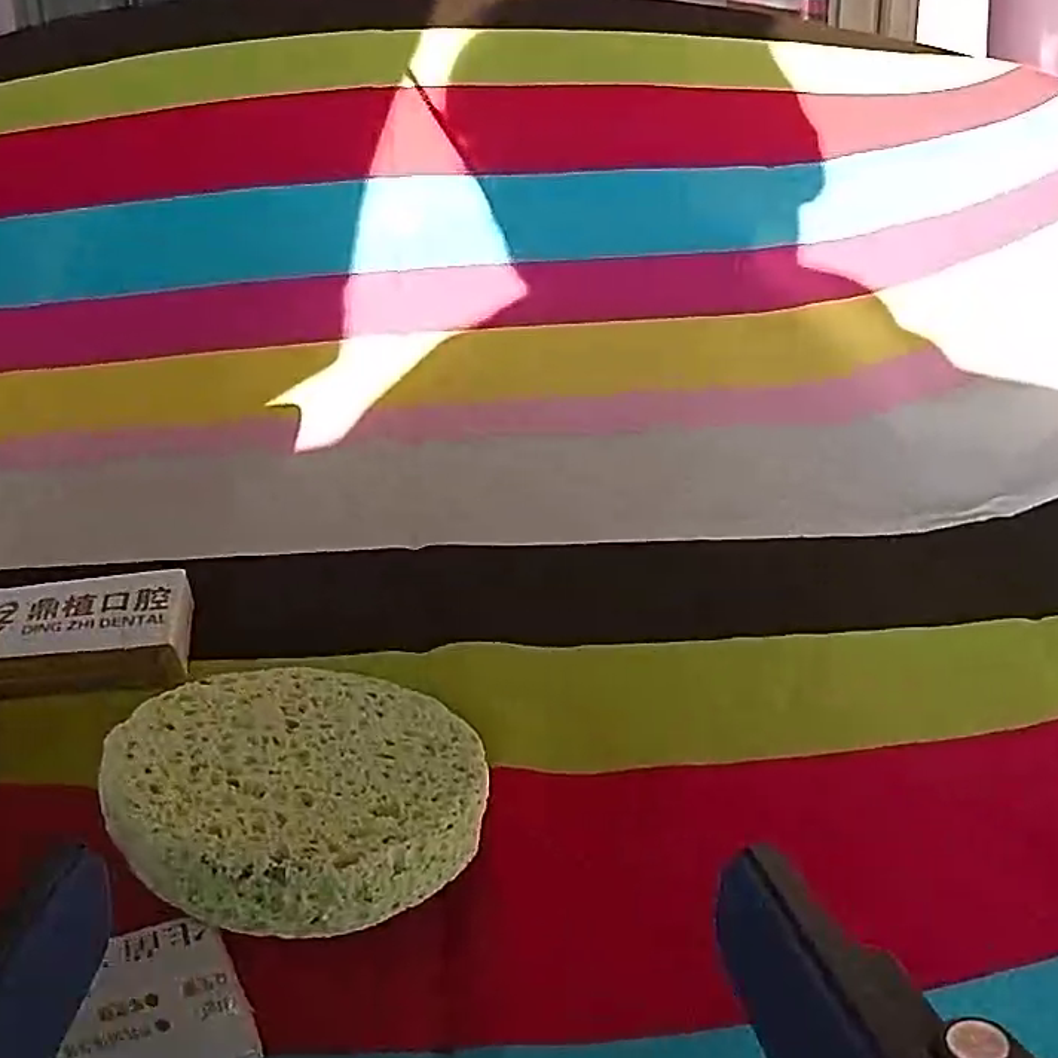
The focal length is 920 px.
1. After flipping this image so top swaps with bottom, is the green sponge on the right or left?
left
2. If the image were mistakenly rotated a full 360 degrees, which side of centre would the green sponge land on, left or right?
left
